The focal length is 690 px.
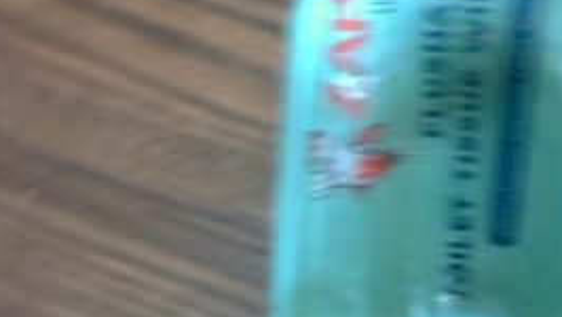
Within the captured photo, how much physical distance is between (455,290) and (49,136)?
0.314 feet

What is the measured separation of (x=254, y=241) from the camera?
0.483 feet

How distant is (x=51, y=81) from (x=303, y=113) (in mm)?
65

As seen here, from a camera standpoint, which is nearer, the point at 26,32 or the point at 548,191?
the point at 548,191

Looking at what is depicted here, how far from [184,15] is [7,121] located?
0.048 m

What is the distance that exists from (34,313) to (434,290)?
0.097 meters

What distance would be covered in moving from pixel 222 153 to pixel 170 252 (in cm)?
2.5

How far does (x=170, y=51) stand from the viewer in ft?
0.488

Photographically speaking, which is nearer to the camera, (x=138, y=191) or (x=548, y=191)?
(x=548, y=191)

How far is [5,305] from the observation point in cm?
16.7

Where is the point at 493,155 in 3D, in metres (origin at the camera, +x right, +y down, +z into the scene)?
(0.034, -0.001, 0.106)

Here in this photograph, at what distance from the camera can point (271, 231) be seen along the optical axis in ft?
0.479

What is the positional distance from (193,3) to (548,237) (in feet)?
0.280

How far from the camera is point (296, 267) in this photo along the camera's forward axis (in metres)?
0.123

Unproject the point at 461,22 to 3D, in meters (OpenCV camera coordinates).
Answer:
(0.028, -0.021, 0.104)

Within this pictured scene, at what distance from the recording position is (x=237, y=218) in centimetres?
14.8

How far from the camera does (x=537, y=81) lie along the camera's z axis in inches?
4.04

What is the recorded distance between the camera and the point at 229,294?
0.493 ft

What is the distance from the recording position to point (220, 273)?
0.150 meters

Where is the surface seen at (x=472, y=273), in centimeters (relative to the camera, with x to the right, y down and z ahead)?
(3.2, 1.9, 11.1)
